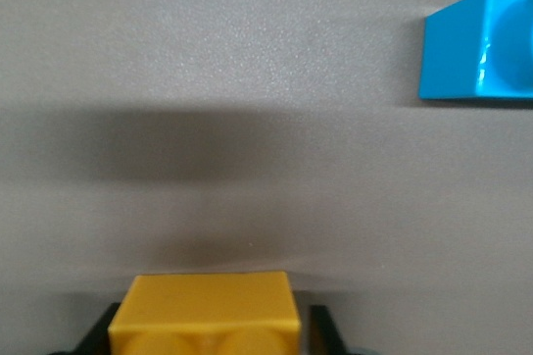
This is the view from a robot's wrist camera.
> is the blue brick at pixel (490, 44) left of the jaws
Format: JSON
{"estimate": false}
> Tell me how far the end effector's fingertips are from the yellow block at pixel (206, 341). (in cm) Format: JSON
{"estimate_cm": 4}
